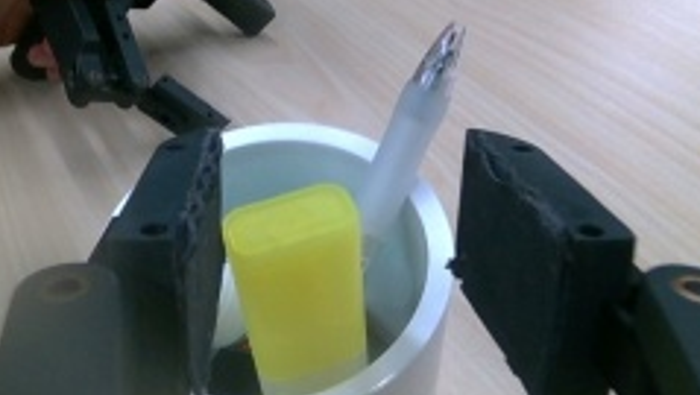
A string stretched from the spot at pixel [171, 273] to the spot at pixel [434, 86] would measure 4 inches.
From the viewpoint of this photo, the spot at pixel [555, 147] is 12 inches away.
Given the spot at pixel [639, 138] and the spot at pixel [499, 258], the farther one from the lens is the spot at pixel [639, 138].
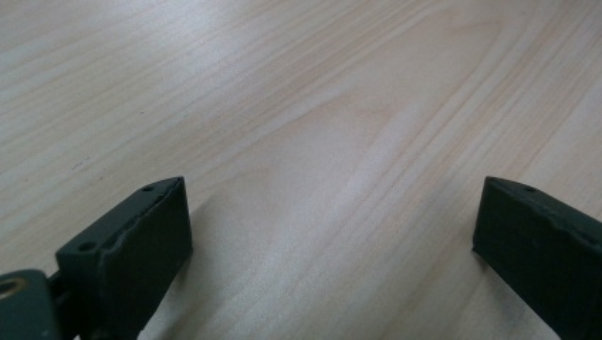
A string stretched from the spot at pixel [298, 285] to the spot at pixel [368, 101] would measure 3 inches.
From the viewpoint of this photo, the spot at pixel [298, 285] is 4 inches away.
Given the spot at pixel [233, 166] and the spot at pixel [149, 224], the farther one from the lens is the spot at pixel [233, 166].
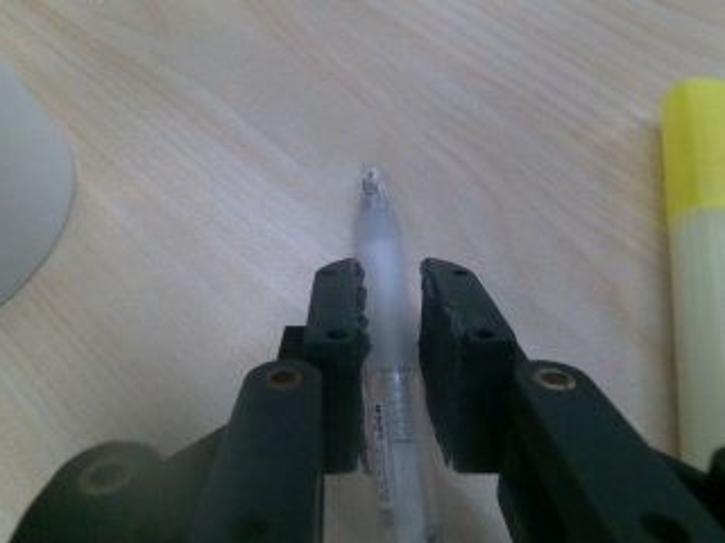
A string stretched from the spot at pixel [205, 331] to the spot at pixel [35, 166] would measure 2 inches.
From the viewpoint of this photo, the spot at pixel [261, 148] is 5 inches away.
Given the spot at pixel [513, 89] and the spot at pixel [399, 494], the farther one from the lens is the spot at pixel [513, 89].
